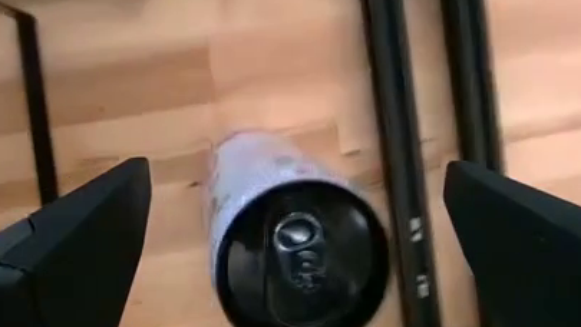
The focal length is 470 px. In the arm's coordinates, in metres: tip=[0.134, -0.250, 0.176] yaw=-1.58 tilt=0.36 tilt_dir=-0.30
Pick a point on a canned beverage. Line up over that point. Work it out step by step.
Canned beverage: at (296, 231)
Going straight down, the gripper lands at: (251, 121)
Offset right in the picture ≈ 0.002 m
Offset up in the picture ≈ -0.023 m
Picture right, in the arm's axes = (cos(yaw), sin(yaw)) = (cos(-1.58), sin(-1.58)) = (-0.009, -1.000)
Picture up, in the arm's axes = (-sin(yaw), cos(yaw)) = (1.000, -0.009)
Move = offset right × picture right + offset up × picture up = 0.002 × (-0.009, -1.000) + (-0.023) × (1.000, -0.009) = (-0.023, -0.002) m
Goal = tip + move = (0.134, -0.250) + (-0.023, -0.002) = (0.111, -0.252) m
Distance to move = √((-0.023)² + (-0.002)²) = 0.023 m
Already lined up (within 0.02 m)? 0.023 ≥ 0.02, so no
